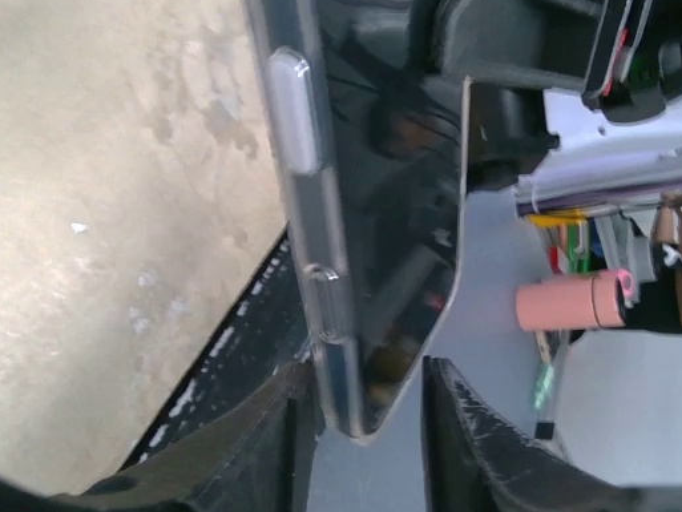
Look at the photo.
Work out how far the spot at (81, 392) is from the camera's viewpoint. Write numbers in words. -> Twenty-eight centimetres.
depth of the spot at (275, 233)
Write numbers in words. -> Forty-one centimetres.
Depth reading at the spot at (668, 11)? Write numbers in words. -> Twenty-six centimetres.
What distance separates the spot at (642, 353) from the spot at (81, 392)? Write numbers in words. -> Two hundred ninety-seven centimetres.
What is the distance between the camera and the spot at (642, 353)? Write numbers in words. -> Two hundred seventy-two centimetres.
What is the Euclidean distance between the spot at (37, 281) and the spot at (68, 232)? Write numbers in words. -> Three centimetres.
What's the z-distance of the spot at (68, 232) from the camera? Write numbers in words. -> Twenty-nine centimetres.
